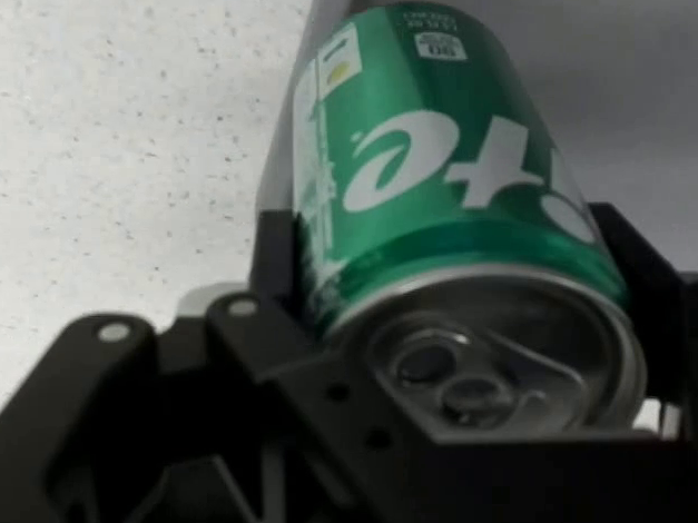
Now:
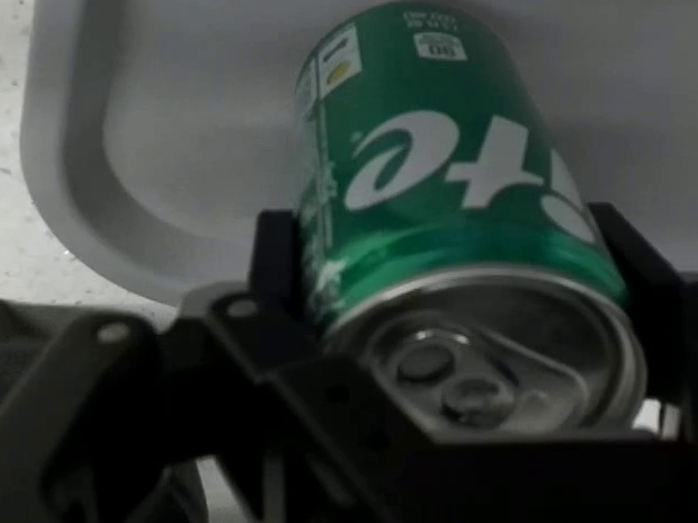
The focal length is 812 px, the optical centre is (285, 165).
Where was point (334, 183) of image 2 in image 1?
on the gripper
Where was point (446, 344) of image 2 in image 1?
moved
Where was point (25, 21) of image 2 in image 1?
[258, 113]
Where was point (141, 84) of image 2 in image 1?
hidden
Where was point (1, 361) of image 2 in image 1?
hidden
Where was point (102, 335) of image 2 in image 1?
on the gripper
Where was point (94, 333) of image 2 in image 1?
on the gripper
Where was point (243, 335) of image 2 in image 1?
on the gripper
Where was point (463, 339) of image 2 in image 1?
moved
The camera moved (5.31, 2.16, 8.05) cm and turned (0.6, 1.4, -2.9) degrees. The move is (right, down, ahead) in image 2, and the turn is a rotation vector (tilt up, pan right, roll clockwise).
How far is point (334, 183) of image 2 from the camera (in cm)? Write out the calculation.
Same point in image 1: it moves with the camera, so can't triangulate
Depth by eye ≈ 15.4 cm
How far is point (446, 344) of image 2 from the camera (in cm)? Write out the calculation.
Same point in image 1: it moved, so can't triangulate
Depth by eye ≈ 13.0 cm
